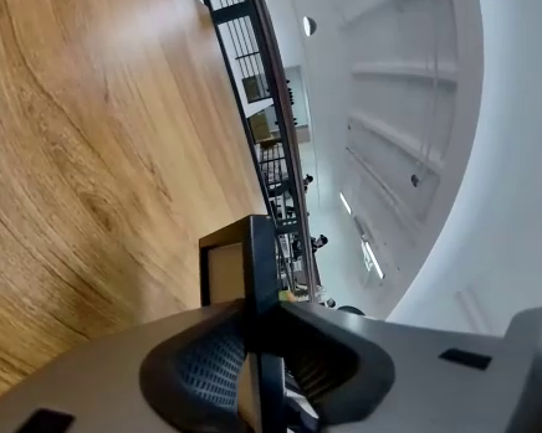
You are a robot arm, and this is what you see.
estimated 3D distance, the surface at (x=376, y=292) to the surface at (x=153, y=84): 6.34 meters
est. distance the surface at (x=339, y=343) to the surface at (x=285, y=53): 6.45 meters
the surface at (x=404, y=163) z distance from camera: 3.49 meters
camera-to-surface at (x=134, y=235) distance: 0.16 meters
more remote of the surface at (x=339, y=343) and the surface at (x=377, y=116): The surface at (x=377, y=116)
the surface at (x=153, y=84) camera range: 0.20 meters
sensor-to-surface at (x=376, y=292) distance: 5.03 meters
